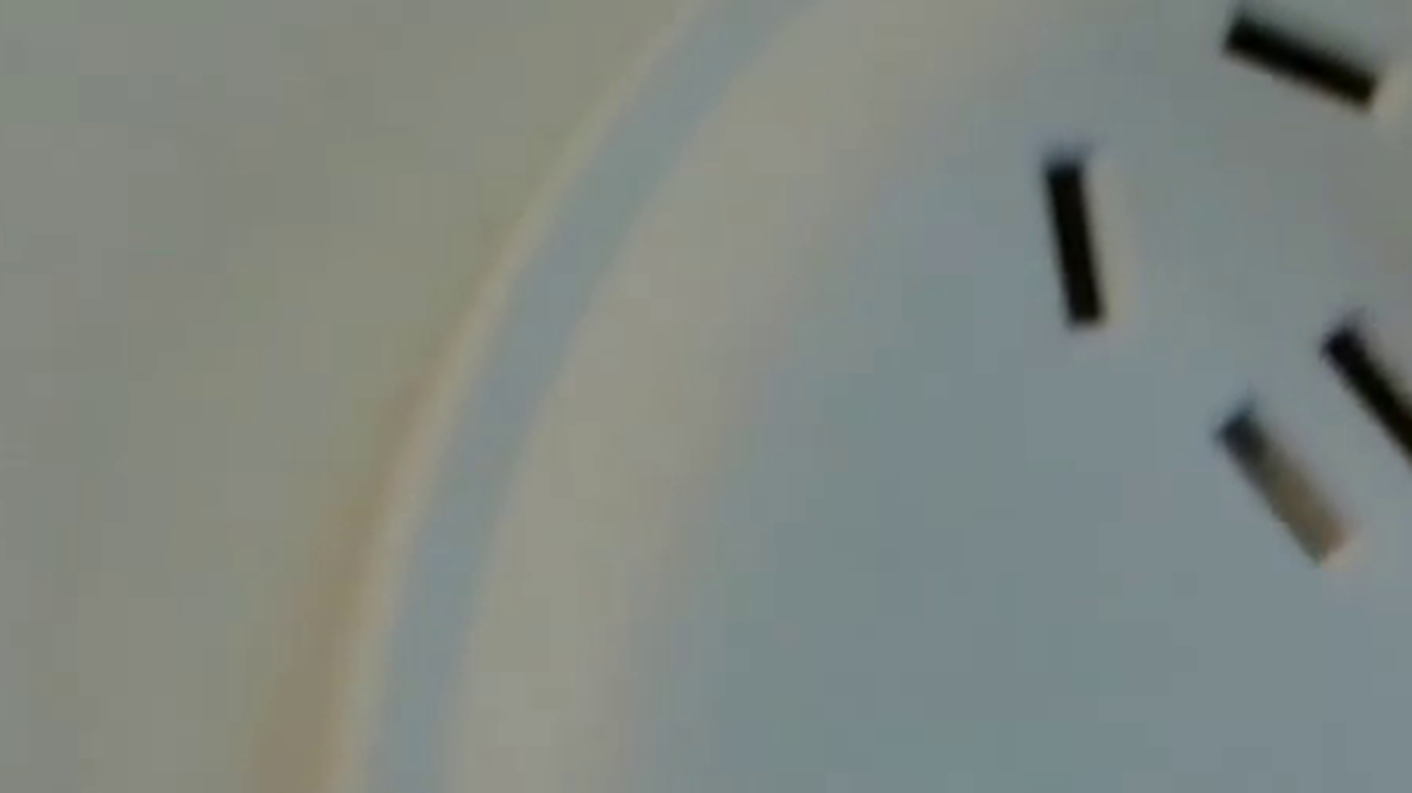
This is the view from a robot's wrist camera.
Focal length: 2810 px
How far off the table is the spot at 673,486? 28 millimetres.
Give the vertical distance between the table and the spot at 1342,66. 30 millimetres.
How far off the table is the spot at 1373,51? 30 millimetres.
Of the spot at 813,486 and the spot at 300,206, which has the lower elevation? The spot at 300,206.
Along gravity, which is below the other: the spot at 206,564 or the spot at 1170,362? The spot at 206,564.
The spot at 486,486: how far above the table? 26 millimetres.
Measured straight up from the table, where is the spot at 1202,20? 30 millimetres.
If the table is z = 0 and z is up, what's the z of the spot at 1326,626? 30 millimetres.
